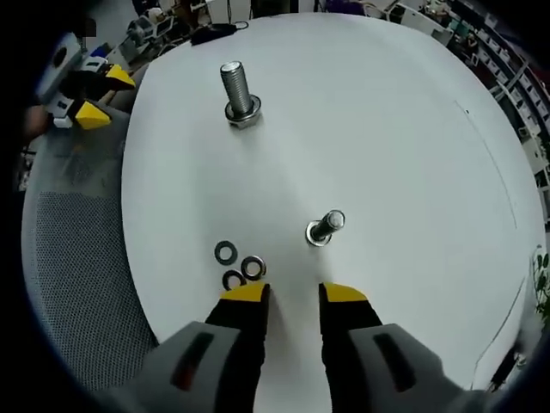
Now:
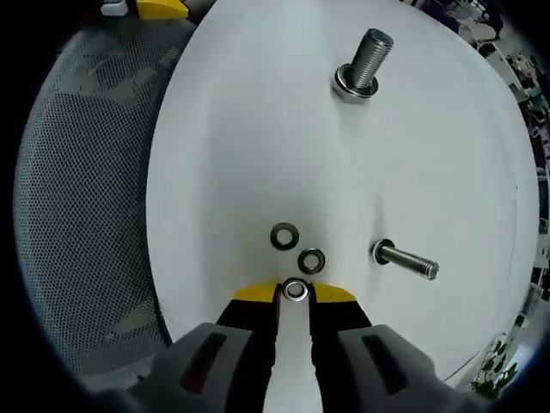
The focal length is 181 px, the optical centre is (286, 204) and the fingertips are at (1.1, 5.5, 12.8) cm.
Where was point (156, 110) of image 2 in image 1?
[119, 192]
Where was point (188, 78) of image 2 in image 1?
[134, 162]
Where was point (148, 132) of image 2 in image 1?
[118, 210]
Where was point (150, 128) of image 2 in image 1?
[119, 207]
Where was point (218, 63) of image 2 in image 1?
[151, 142]
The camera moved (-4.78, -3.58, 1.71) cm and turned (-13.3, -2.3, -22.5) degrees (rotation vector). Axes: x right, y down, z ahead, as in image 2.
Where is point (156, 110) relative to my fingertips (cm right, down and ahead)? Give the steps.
Match in image 1: (119, 192)
Lens distortion: too large to triangulate
Estimated depth ≈ 13.4 cm
Right of the camera ≈ -13.6 cm
Down from the camera ≈ -9.9 cm
From the fingertips = (right, down, depth) - fingertips = (-13.6, -9.9, 13.4) - (1.1, 5.5, 12.8) = (-14.7, -15.4, 0.6) cm
Would closing now pinch that exact spot? no
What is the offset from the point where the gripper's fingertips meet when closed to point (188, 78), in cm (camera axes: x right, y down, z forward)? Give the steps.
Match in image 1: (134, 162)
Lens distortion: too large to triangulate
Estimated depth ≈ 13.3 cm
Right of the camera ≈ -10.2 cm
Down from the camera ≈ -13.0 cm
From the fingertips = (right, down, depth) - fingertips = (-10.2, -13.0, 13.3) - (1.1, 5.5, 12.8) = (-11.3, -18.5, 0.5) cm
Would closing now pinch that exact spot? no
